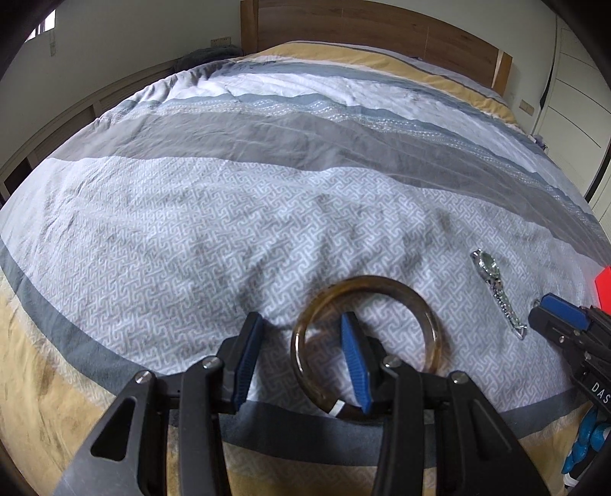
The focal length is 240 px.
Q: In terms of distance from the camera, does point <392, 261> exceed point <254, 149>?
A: no
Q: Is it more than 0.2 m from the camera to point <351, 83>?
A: yes
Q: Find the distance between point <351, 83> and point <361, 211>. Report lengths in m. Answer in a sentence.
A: I get 0.545 m.
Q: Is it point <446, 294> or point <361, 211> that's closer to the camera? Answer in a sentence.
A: Point <446, 294> is in front.
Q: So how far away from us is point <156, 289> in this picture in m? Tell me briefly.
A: Somewhere near 0.112 m.
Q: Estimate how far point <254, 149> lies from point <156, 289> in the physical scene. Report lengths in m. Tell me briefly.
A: Around 0.161 m, point to point.
